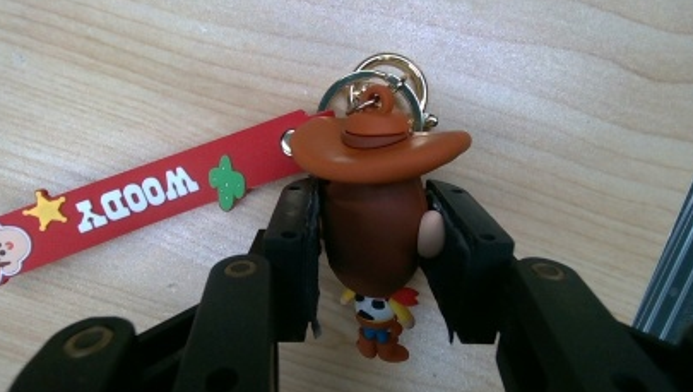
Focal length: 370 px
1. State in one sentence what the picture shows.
The picture shows a black gripper with its fingers on either side of a cowboy figure keychain with a red strap, over a pale wooden surface.
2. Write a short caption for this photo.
Gripper holding a Woody keychain
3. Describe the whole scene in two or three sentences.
A black two-fingered gripper is closed around the large brown head of a small cowboy figure keychain on a light wood-grain surface. The figure wears an orange-brown hat, and a red strap reading "WOODY" extends to the left from the metal rings at the top. Part of a dark object is visible at the right edge.
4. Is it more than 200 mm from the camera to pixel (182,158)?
Nope
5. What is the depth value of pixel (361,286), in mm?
About 85 mm
